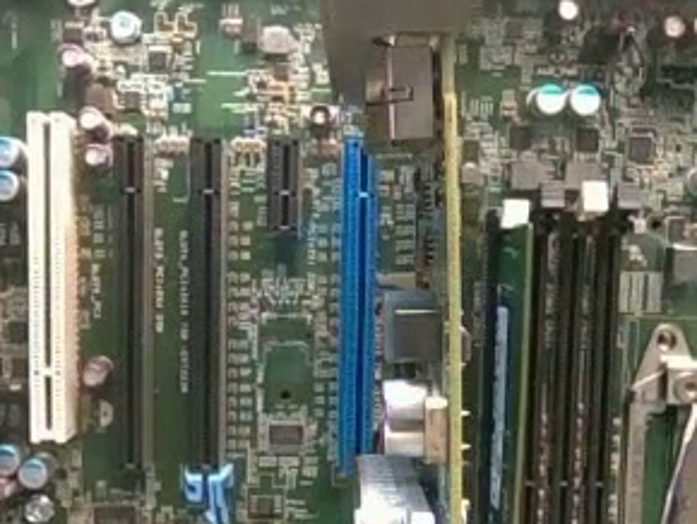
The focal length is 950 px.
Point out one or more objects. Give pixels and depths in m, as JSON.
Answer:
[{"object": "motherboard", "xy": [260, 385], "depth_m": 0.263}]

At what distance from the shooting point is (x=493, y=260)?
0.259 metres

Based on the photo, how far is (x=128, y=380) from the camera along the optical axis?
10.17 inches

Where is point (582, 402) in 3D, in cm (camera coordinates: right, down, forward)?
(6.6, 4.0, 26.5)

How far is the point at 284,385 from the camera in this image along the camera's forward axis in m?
0.263

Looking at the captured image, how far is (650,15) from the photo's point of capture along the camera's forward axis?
262 millimetres

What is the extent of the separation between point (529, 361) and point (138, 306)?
0.355ft

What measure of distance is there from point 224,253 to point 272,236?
0.014m

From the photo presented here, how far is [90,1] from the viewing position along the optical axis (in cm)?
25.7

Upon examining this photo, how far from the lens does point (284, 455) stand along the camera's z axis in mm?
263

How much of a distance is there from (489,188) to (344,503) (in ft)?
0.319

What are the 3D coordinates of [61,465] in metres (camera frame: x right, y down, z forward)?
(-0.080, 0.057, 0.260)

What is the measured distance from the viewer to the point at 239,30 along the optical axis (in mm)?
260

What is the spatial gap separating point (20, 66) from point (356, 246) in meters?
0.103

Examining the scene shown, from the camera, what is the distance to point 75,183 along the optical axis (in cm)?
25.6
